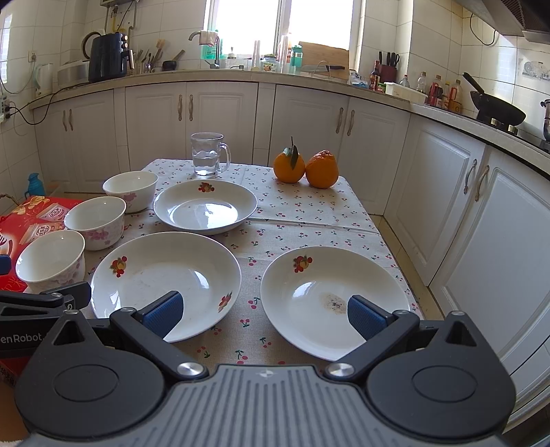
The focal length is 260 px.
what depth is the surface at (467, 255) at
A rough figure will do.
29 in.

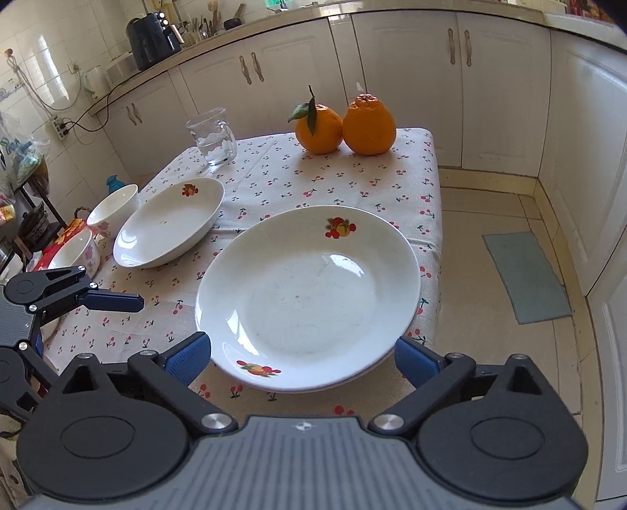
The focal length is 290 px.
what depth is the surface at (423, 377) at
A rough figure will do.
4 in.

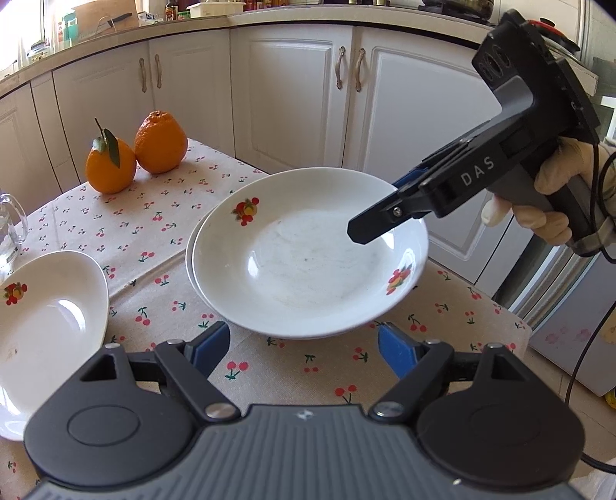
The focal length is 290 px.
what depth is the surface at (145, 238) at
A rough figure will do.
11 in.

